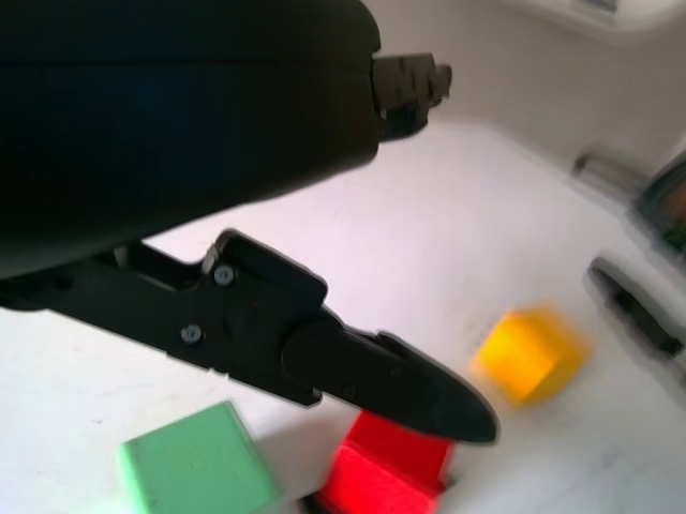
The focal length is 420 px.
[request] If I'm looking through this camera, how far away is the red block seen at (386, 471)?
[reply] Approx. 17.5 centimetres.
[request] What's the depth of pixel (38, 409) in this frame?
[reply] Approx. 20.2 centimetres.
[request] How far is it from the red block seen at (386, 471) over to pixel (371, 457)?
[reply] Approx. 0.8 centimetres.
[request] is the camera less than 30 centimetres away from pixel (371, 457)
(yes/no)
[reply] Yes.
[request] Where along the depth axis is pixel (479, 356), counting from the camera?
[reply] Approx. 29.8 centimetres.
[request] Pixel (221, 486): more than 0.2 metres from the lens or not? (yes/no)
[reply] No.
